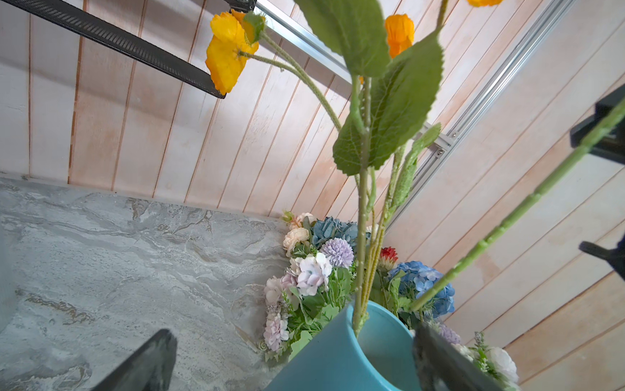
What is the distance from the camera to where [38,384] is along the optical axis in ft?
0.666

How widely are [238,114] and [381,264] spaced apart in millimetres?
441

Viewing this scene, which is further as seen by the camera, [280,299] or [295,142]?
[295,142]

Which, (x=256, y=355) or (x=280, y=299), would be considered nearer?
(x=256, y=355)

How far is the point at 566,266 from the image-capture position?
618 millimetres

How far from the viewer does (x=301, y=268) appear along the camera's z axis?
38.4cm

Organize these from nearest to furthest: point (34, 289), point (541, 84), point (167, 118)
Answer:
point (34, 289), point (167, 118), point (541, 84)

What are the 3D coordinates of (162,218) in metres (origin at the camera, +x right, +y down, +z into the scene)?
(-0.286, 0.042, 0.437)

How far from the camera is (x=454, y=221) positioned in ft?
2.632

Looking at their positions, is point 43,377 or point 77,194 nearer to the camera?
point 43,377

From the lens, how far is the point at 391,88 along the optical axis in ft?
0.443

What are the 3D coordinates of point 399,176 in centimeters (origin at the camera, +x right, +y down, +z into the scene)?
(6.2, -1.3, 18.3)

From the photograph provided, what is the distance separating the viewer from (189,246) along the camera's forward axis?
42.1 cm

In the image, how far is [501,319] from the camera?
26.96 inches

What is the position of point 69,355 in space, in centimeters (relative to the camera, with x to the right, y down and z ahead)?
(-25.6, 15.6, 23.0)

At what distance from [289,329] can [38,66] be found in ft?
1.689

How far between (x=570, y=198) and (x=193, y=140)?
87.7 centimetres

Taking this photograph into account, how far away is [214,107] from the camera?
466 mm

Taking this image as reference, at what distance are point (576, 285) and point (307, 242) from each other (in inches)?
24.41

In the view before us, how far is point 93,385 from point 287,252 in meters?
0.370

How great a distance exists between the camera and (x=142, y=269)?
342mm

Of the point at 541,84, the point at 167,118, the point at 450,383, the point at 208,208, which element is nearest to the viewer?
the point at 450,383

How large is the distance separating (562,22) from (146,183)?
1080 mm
